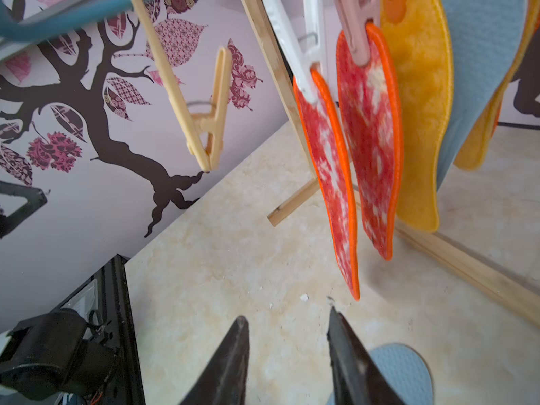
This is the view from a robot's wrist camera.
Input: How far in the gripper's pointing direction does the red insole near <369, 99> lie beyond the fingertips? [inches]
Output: 4.4 inches.
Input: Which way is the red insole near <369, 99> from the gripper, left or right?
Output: Right.
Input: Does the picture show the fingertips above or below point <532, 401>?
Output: Above.
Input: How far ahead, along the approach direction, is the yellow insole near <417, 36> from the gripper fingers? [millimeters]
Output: 124 millimeters.
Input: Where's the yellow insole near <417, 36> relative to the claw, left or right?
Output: Right.
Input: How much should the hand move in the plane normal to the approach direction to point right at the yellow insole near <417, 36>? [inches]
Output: Right 3.4 inches / up 4.3 inches.
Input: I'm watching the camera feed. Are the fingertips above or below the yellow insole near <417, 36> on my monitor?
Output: Below.
